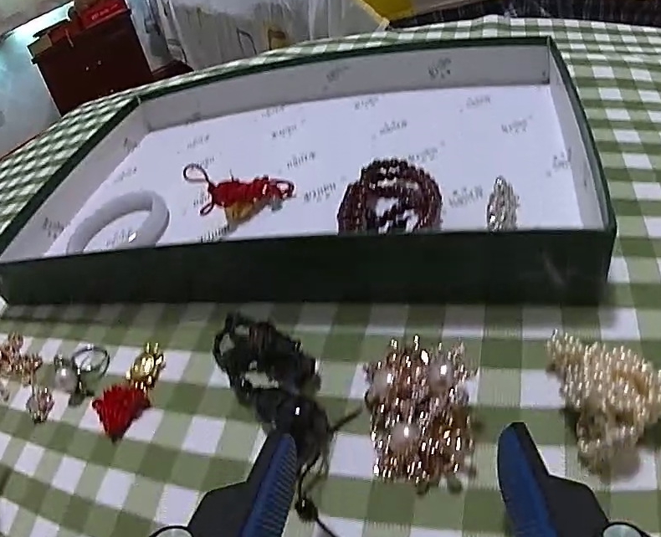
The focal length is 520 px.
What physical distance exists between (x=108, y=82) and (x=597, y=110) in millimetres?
2169

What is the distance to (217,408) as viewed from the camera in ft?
0.59

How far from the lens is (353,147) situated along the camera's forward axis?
296mm

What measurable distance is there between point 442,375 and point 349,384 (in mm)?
41

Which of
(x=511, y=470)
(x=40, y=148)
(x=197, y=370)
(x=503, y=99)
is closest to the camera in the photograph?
(x=511, y=470)

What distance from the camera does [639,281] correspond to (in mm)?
173

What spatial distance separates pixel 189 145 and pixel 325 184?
14.5 centimetres

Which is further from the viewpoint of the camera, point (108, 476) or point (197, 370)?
point (197, 370)

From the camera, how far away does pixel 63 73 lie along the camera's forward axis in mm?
1855

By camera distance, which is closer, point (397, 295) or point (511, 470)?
point (511, 470)

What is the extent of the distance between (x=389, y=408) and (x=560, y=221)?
117 millimetres

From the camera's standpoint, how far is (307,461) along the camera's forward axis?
15.3 cm

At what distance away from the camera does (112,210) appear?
1.018ft

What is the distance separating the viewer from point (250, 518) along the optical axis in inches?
3.31

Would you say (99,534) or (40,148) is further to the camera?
(40,148)

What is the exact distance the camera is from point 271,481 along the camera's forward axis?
0.10 meters

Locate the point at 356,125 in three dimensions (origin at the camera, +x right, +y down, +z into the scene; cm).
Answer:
(1.5, -9.2, 31.8)

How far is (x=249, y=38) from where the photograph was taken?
2.800 ft

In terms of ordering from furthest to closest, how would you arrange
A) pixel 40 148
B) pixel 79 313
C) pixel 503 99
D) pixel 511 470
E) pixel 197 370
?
1. pixel 40 148
2. pixel 503 99
3. pixel 79 313
4. pixel 197 370
5. pixel 511 470

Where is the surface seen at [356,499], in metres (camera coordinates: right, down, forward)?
(0.006, 0.069, 0.142)

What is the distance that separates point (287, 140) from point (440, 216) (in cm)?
13.8

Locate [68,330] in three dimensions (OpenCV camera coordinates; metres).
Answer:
(-0.138, 0.029, 0.242)

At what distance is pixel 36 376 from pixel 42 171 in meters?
0.31
